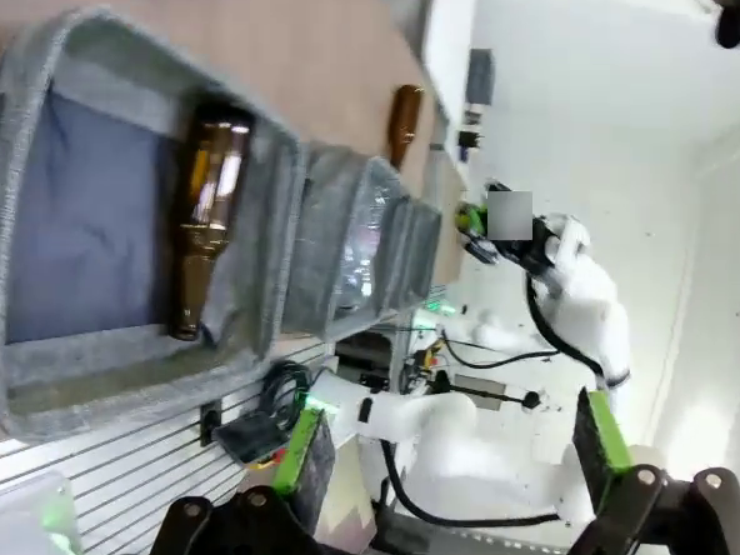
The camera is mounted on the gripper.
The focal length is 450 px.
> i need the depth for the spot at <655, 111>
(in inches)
103.8 in
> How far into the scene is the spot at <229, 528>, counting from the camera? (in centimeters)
8.8 cm
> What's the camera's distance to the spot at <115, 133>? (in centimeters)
27.5 cm
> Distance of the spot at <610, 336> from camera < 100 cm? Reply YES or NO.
YES
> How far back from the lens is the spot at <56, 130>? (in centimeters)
22.8 cm
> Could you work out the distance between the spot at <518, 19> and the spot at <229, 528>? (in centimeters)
272.6 cm
